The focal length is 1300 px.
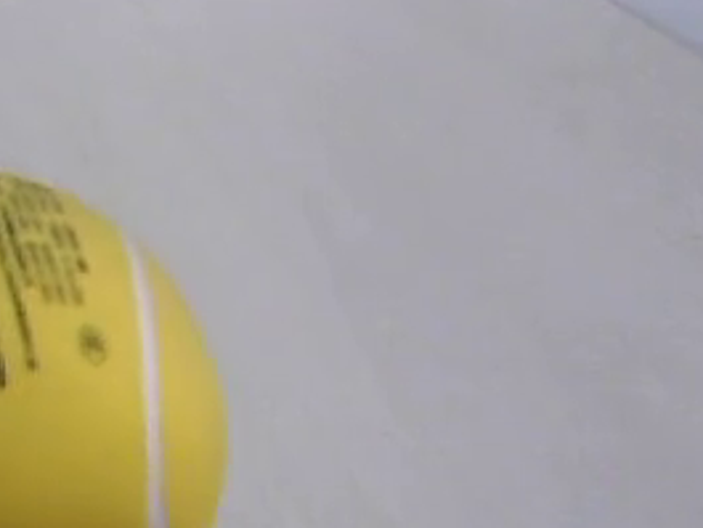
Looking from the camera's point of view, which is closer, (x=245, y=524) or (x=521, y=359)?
(x=245, y=524)

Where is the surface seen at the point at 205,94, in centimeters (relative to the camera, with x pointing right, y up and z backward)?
(-6.5, 7.5, -58.3)

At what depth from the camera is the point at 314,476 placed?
36.9 cm

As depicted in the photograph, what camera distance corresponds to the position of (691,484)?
385mm

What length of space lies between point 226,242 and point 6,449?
0.368m

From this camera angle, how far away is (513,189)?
1.742 ft

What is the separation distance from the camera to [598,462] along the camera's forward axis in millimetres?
389

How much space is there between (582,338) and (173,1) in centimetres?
32.5

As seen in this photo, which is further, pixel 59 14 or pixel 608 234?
pixel 59 14

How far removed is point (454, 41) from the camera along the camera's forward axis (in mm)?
661

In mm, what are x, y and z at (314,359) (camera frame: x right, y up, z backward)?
(-12, -30, -418)

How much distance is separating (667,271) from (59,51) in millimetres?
293

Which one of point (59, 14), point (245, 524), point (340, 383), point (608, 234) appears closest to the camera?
point (245, 524)

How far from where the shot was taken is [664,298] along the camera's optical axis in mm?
472

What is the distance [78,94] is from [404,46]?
0.166 m

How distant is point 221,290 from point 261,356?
0.133ft

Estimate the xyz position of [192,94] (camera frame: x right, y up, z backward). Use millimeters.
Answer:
(-70, 75, -581)

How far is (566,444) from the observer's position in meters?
0.395

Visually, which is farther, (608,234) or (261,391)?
(608,234)

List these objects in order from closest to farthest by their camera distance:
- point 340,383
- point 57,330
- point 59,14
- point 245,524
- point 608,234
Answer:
point 57,330 → point 245,524 → point 340,383 → point 608,234 → point 59,14

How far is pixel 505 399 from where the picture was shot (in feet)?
1.348

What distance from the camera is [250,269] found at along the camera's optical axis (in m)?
0.461
